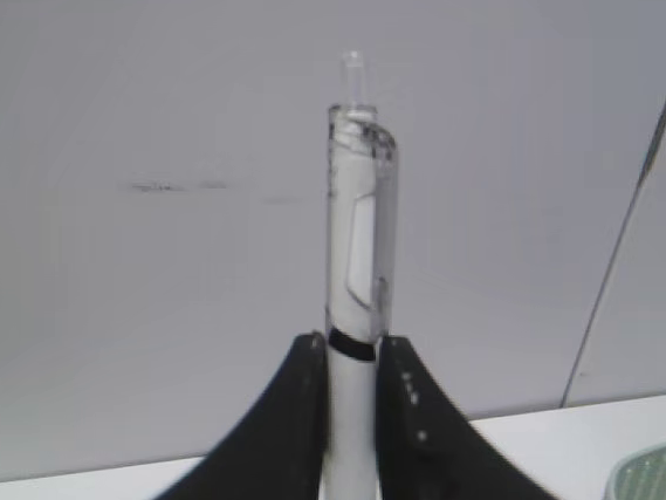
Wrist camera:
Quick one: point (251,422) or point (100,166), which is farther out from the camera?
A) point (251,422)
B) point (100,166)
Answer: B
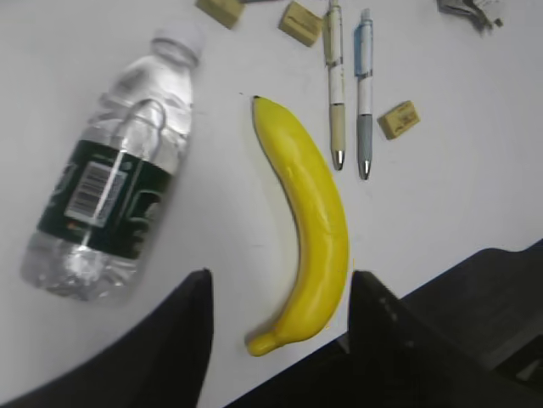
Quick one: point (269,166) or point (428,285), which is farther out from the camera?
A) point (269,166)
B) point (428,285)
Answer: B
